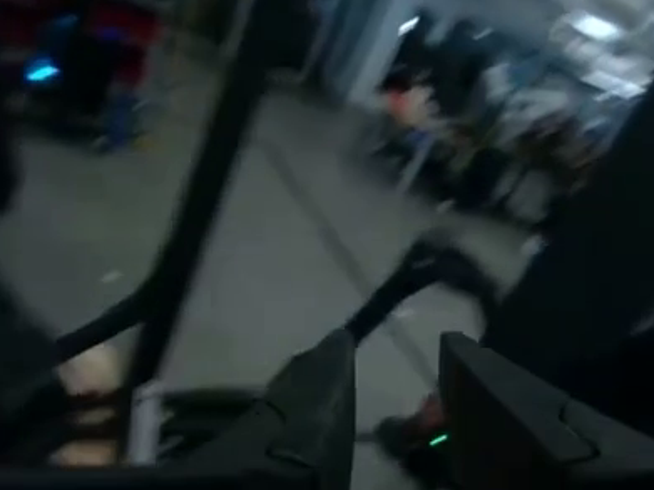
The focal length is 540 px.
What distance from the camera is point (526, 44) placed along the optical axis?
5.211m

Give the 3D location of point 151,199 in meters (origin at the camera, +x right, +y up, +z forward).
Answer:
(-1.060, 0.271, 3.331)

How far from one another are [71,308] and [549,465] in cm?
245.1

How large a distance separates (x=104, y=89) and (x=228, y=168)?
344.6cm

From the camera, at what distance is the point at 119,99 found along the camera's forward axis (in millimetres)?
3723

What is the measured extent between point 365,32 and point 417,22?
56.7 centimetres

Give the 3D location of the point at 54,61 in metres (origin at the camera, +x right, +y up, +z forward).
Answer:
(-1.688, 1.138, 3.450)

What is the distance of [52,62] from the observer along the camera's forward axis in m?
3.453

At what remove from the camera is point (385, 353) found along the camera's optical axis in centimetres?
299.9

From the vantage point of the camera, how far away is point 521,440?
0.066 m

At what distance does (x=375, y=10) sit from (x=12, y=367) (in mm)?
5964

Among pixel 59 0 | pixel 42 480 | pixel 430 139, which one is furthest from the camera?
pixel 430 139

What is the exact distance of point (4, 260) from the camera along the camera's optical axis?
7.653 feet

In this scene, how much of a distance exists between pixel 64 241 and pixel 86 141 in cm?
128.4

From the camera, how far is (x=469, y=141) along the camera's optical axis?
5.280m

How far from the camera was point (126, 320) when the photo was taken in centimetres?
63.8

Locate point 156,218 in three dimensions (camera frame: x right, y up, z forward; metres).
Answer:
(-0.974, 0.151, 3.149)

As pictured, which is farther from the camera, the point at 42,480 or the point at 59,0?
the point at 59,0

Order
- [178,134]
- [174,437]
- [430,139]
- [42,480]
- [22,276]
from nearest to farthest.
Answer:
[42,480] → [174,437] → [22,276] → [178,134] → [430,139]

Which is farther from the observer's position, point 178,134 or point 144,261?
point 178,134

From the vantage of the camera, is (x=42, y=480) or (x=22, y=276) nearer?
(x=42, y=480)

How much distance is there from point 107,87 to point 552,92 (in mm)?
3855

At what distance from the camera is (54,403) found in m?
0.448
